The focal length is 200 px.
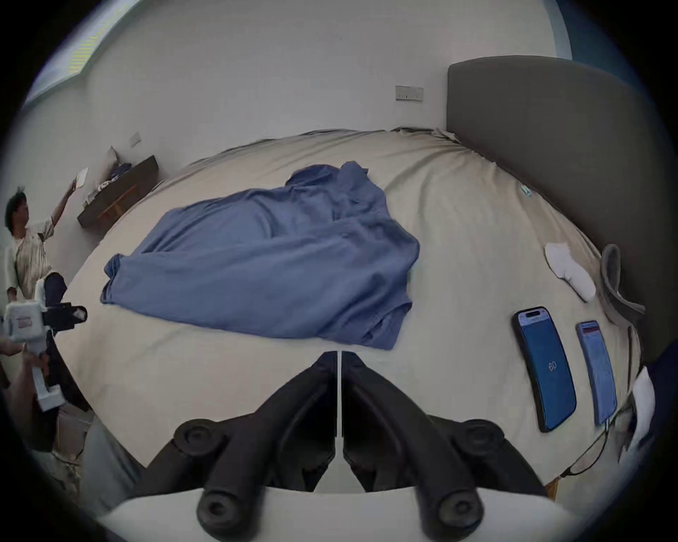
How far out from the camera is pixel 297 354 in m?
0.18

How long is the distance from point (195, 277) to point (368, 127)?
1.27 m

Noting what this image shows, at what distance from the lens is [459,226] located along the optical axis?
29.9 centimetres

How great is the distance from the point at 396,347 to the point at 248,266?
21.5 centimetres

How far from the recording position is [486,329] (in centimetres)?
17.5

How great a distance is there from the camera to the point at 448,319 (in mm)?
192

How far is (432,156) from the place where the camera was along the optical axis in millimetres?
575

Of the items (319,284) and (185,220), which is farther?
(185,220)

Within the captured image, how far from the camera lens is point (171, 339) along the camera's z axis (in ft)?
0.64

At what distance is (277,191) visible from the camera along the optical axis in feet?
1.31

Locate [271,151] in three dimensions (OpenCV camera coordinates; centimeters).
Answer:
(-32.4, -57.3, 81.4)

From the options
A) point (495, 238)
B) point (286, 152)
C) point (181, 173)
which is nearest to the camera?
point (495, 238)

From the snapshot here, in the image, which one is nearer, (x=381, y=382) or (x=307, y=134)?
(x=381, y=382)

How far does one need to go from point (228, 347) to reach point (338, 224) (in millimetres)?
219

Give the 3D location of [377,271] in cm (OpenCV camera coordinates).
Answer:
(4.3, 0.0, 22.5)

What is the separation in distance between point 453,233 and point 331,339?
0.25 metres

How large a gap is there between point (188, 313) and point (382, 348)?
0.828 ft

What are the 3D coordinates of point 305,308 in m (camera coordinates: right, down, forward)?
(-0.036, 0.040, 0.212)

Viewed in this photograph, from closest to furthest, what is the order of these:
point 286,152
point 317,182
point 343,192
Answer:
1. point 343,192
2. point 317,182
3. point 286,152

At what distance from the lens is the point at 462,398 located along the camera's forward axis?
0.440 ft

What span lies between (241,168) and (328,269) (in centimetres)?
70.2

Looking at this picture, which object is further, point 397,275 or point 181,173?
point 181,173

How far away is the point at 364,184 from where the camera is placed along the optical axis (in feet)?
1.34
